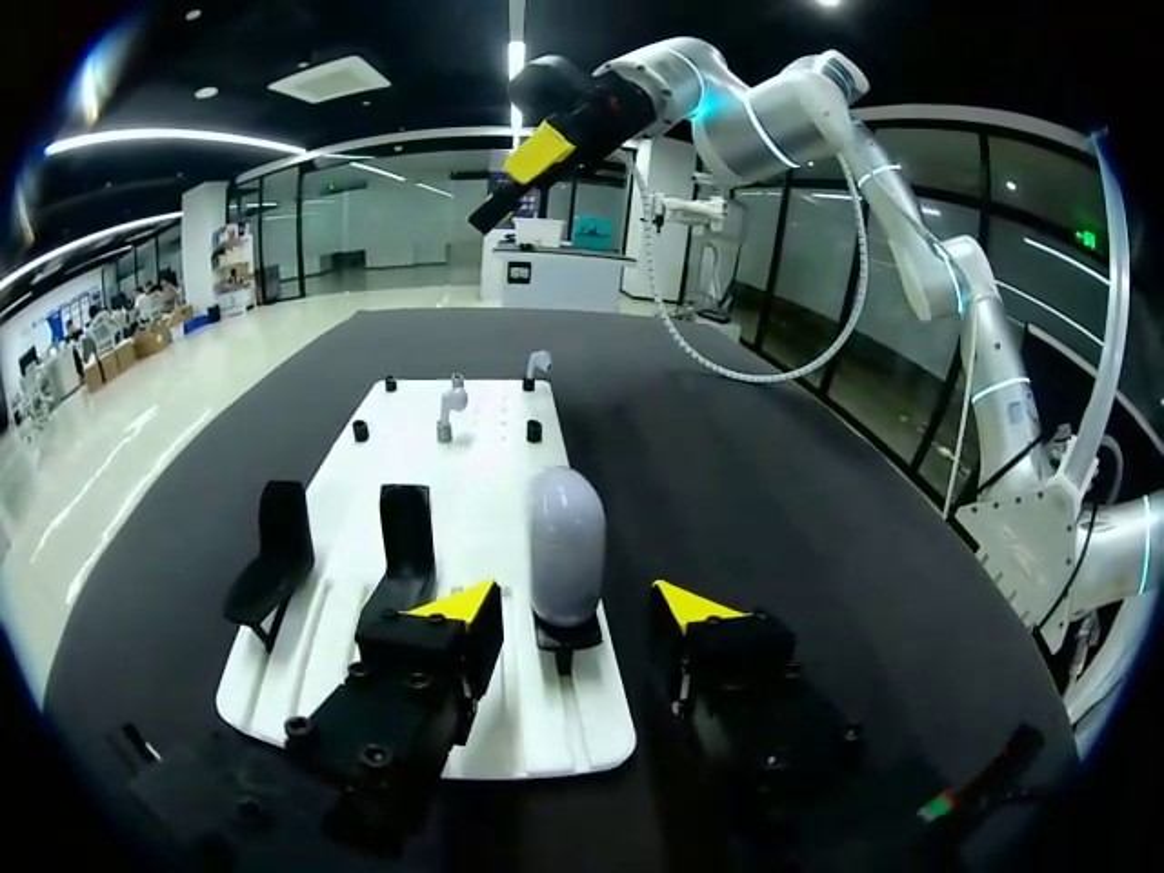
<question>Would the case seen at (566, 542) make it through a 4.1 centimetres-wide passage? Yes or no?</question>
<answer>yes</answer>
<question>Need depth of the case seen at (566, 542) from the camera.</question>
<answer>I'd say 4.0 inches.</answer>
